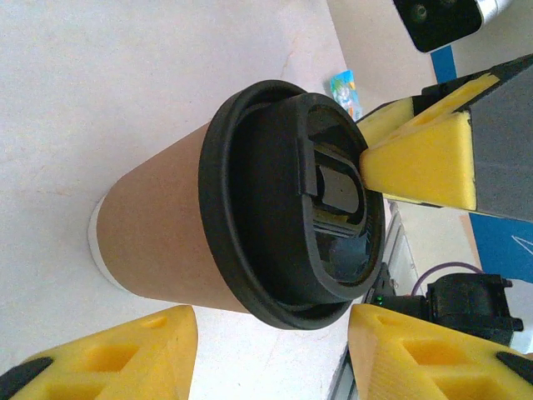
Sideways move to line up with the black lid, please.
It's 0.5cm to the right.

Can you tell how far the black lid is from the camera?
About 7.9cm from the camera.

